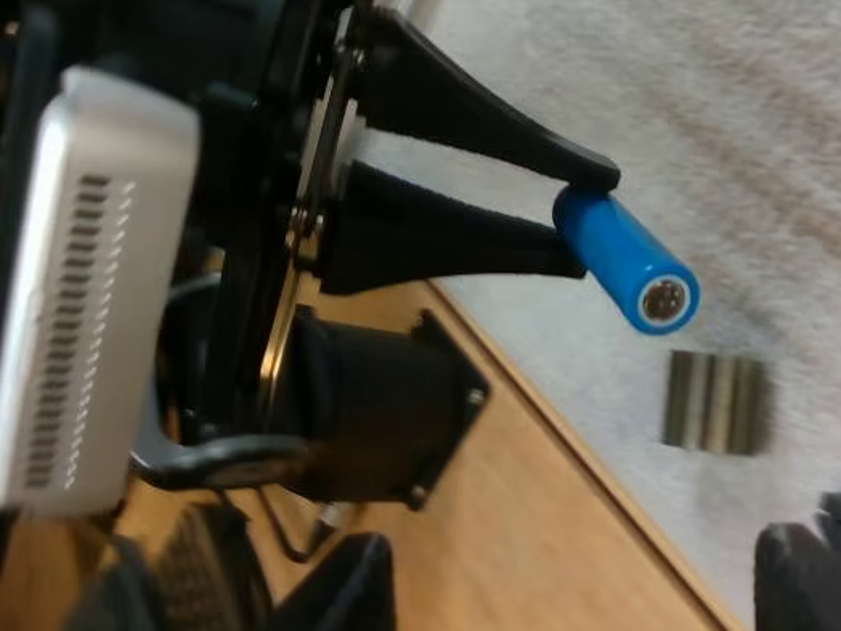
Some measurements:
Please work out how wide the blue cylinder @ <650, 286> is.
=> Probably around 1.7 cm.
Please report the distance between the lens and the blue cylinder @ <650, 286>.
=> Estimated at 22.4 cm.
